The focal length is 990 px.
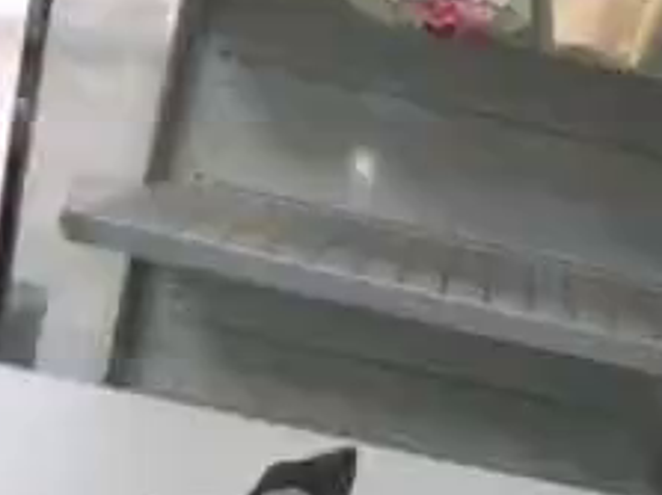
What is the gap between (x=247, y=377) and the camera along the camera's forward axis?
1.653m

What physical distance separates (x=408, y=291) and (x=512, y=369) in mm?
386

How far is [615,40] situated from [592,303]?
39.8 cm

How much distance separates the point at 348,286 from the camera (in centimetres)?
126.4

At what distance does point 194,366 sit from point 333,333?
0.777ft

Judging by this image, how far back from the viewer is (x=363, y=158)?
5.233ft

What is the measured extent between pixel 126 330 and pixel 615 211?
80.6 cm

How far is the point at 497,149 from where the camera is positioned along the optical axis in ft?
5.076

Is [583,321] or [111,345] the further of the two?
[111,345]

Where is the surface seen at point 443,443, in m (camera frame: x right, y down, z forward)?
(0.185, 0.318, 1.594)

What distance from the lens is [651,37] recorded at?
112.9 centimetres

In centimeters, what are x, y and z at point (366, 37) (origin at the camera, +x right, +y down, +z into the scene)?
(6.1, -32.9, 156.5)

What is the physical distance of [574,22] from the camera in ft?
3.789

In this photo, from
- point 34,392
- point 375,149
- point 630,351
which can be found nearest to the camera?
point 34,392

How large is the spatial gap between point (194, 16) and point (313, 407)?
64.6 centimetres

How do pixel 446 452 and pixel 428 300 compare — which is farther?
pixel 446 452

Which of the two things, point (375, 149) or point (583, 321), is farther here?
point (375, 149)

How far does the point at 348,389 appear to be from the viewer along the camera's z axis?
5.306ft

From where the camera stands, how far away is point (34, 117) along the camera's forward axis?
119.0 cm

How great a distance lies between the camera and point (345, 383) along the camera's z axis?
1618 mm

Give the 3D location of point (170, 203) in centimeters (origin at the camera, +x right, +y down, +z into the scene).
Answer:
(-21.9, -6.3, 147.6)

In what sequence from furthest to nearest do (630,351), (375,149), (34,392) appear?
1. (375,149)
2. (630,351)
3. (34,392)

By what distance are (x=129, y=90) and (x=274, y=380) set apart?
0.508 m
